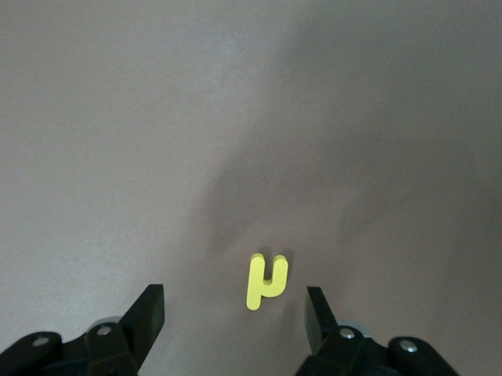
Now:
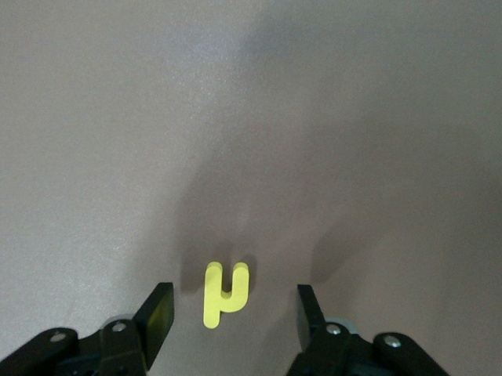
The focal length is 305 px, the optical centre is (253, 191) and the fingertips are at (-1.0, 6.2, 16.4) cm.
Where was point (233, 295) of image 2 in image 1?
[273, 283]
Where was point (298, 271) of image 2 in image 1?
[328, 265]
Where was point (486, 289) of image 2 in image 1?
[486, 290]
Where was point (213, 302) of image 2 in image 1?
[256, 288]
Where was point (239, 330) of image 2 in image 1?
[276, 314]
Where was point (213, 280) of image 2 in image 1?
[257, 269]
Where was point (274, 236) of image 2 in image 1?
[308, 234]
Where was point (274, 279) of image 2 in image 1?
[307, 271]
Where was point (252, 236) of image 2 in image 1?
[287, 233]
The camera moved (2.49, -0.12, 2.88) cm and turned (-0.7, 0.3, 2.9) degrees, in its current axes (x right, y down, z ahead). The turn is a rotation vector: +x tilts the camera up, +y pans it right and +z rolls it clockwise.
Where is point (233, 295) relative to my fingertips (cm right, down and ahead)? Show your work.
In image 1: (273, 283)
Lens distortion: small
With the camera's turn undone = (273, 283) rotated by (0.7, -0.3, -2.9) degrees = (276, 278)
Shift in x = 276 - 233 = 43 px
Pixels from centre = 276 - 253 = 23 px
Depth = (focal length * move right - pixels from centre * move ahead) / shift = (305 * 2.49 - 23 * 2.88) / 43 = (759.45 - 66.24) / 43 = 693.21 / 43 = 16.1 cm
Right of the camera = (x - centre x) * depth / focal length = (233 - 253) * 16.1 / 305 = -1.1 cm
Down from the camera = (y - centre y) * depth / focal length = (295 - 191) * 16.1 / 305 = 5.5 cm
From the fingertips = (right, down, depth) - fingertips = (-1.1, 5.5, 16.1) - (-1.0, 6.2, 16.4) = (-0.1, -0.7, -0.3) cm
Would closing now pinch that exact spot? yes
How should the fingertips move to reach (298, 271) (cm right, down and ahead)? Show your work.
In image 1: (328, 265)
Lens distortion: small
With the camera's turn undone = (328, 265) rotated by (0.7, -0.3, -2.9) degrees = (330, 257)
Shift in x = 330 - 298 = 32 px
Pixels from centre = 330 - 253 = 77 px
Depth = (focal length * move right - pixels from centre * move ahead) / shift = (305 * 2.49 - 77 * 2.88) / 32 = (759.45 - 221.76) / 32 = 537.69 / 32 = 16.8 cm
Right of the camera = (x - centre x) * depth / focal length = (298 - 253) * 16.8 / 305 = 2.5 cm
Down from the camera = (y - centre y) * depth / focal length = (271 - 191) * 16.8 / 305 = 4.4 cm
From the fingertips = (right, down, depth) - fingertips = (2.5, 4.4, 16.8) - (-1.0, 6.2, 16.4) = (3.5, -1.8, 0.4) cm
Would closing now pinch that exact spot? maybe
